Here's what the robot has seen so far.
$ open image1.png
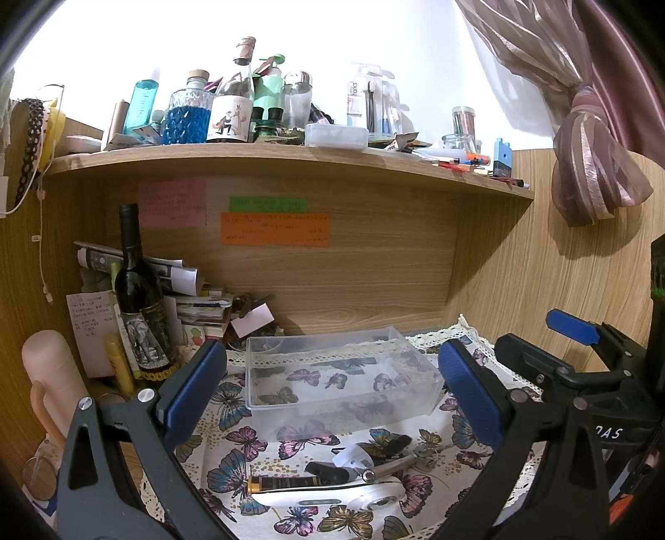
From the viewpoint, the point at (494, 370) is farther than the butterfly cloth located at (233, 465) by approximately 19.5 cm.
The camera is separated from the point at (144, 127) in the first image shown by 20.7 cm.
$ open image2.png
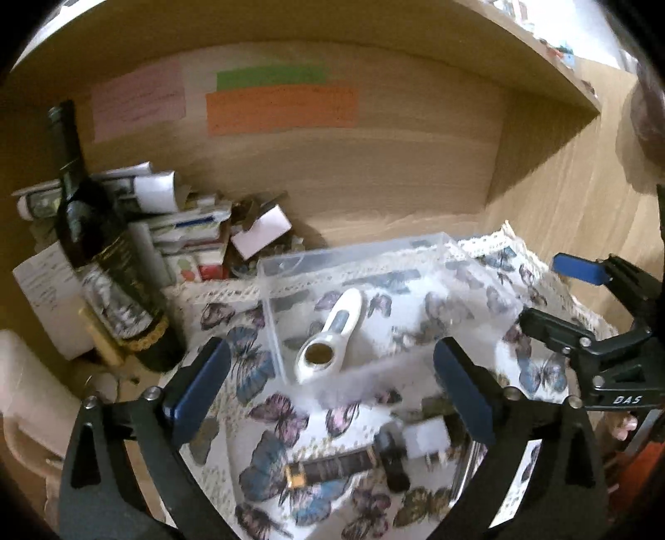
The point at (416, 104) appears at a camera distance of 32.2 cm.
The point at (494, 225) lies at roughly 46.4 cm from the camera.
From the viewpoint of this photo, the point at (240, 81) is 24.2 cm away.
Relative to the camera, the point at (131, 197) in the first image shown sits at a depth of 36.3 cm.
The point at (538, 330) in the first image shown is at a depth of 33.6 cm.
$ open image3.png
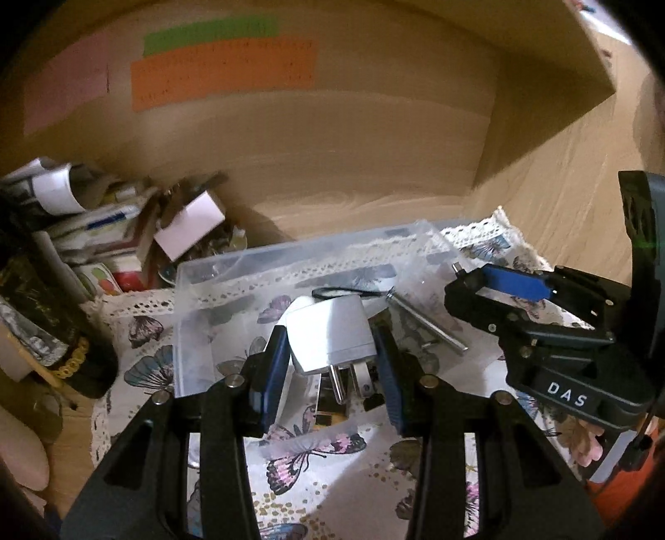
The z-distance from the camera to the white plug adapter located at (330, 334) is 10.4 cm.
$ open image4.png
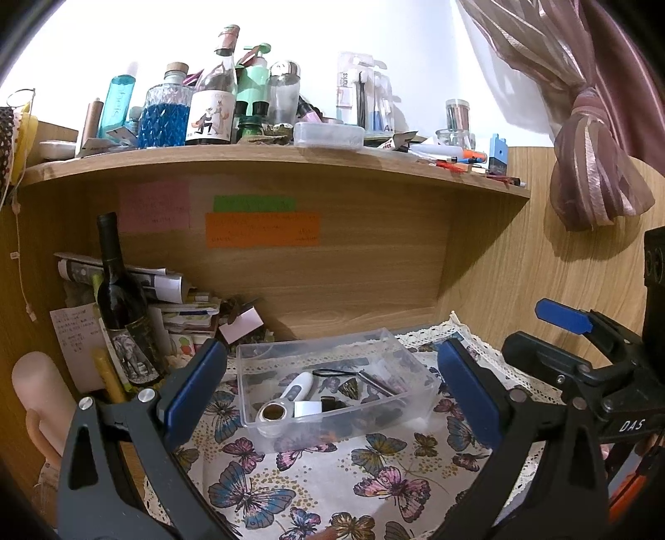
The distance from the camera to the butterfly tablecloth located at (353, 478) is 22.7 cm.
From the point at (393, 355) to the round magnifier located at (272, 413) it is 22.2 cm.
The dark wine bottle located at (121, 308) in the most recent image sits 22.4 cm from the camera.
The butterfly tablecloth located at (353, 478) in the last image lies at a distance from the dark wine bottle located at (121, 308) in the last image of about 34.2 cm.
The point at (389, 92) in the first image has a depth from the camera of 40.8 cm.
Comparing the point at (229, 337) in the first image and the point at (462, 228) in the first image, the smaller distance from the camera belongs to the point at (229, 337) in the first image.
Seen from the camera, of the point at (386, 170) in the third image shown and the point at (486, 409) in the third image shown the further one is the point at (386, 170) in the third image shown.
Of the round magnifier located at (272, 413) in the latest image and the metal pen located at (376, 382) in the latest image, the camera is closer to the round magnifier.
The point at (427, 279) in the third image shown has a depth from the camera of 30.5 cm.
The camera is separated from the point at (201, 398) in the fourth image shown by 7.5 cm.
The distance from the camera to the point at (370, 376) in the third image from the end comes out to 18.7 cm.
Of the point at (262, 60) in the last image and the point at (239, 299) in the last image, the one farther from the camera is the point at (239, 299) in the last image.
